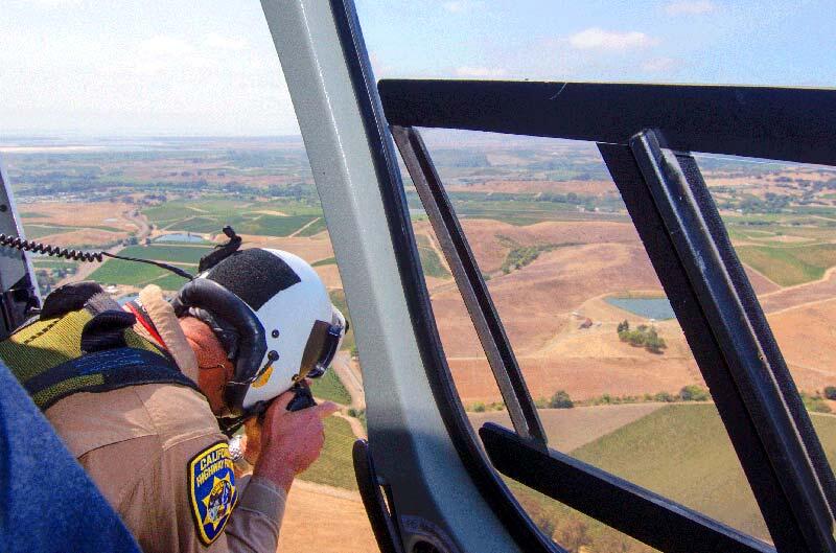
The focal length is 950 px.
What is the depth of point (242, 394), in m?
1.45
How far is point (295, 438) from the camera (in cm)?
146.4
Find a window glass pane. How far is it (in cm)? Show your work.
Pixel: (582, 330)
Endpoints: (472, 133), (761, 537)
Size in the image = sqrt((761 - 472)^2 + (537 - 133)^2) = 497 px
Real size: about 55.5 cm
Distance from the camera = focal length * real size / size in the image = 950 * 55.5 / 497 = 106.1 cm
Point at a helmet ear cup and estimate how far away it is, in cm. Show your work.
Pixel: (240, 324)
Endpoints: (203, 278), (252, 381)
Size in the image = sqrt((252 - 203)^2 + (381 - 278)^2) = 114 px
Real size: about 17.0 cm
Distance from the camera = focal length * real size / size in the image = 950 * 17.0 / 114 = 141.7 cm
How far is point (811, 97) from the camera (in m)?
0.81
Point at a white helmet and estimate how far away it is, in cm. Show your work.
Pixel: (265, 323)
Endpoints: (228, 256), (297, 379)
Size in the image = sqrt((297 - 228)^2 + (379 - 256)^2) = 141 px
Real size: about 22.1 cm
Distance from the camera = focal length * real size / size in the image = 950 * 22.1 / 141 = 148.9 cm
